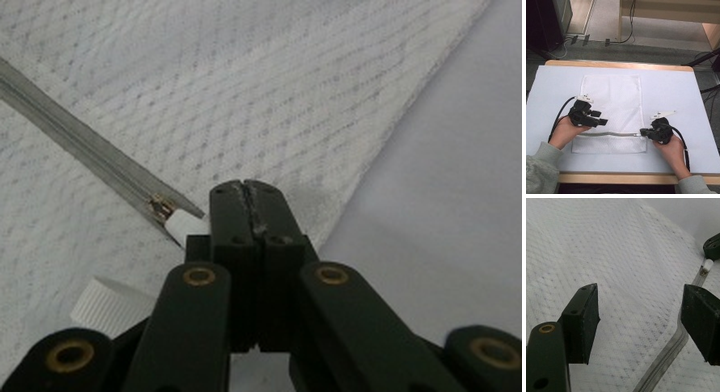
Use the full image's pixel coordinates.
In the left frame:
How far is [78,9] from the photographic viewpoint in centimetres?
16.7

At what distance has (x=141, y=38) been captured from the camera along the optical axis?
0.155 m

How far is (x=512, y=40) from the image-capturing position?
12.8cm

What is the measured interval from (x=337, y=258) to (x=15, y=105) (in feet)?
0.460

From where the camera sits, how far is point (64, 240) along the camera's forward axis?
0.423ft

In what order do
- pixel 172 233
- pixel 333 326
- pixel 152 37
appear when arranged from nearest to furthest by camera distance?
pixel 333 326 < pixel 172 233 < pixel 152 37

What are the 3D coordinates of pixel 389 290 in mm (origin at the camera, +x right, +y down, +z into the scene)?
(33, 25, 106)

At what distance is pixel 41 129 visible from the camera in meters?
0.146

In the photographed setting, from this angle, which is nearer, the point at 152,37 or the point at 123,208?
the point at 123,208

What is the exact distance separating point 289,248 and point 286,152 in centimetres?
5.7

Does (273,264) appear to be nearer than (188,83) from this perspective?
Yes

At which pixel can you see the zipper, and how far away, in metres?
[35,112], 0.149 metres

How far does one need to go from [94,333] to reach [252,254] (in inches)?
1.26

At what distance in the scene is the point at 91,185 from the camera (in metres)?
0.135

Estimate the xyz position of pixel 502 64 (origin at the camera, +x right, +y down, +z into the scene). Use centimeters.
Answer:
(7.2, -3.9, 12.6)

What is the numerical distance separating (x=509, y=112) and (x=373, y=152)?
3.9 centimetres

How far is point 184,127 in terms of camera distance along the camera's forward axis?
0.137 meters

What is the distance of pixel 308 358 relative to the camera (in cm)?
7.3
